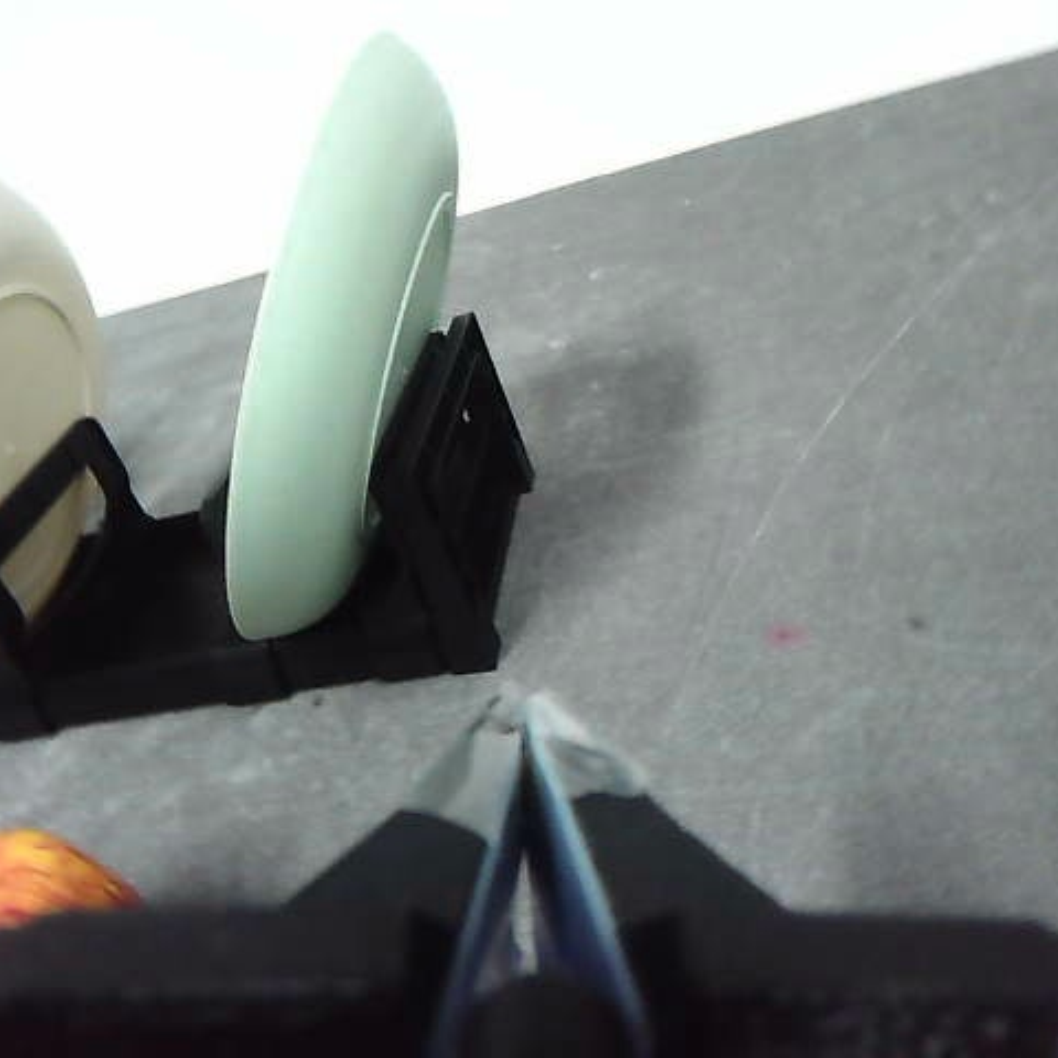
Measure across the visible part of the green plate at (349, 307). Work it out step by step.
Physical size ≈ 17.4 cm
Opposite edges: (245, 636), (427, 67)
Apparent size = √((427 - 245)² + (636 - 67)²) = 597 px
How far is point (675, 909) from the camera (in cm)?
7.9
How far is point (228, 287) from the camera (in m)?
0.79
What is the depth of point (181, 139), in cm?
74.0
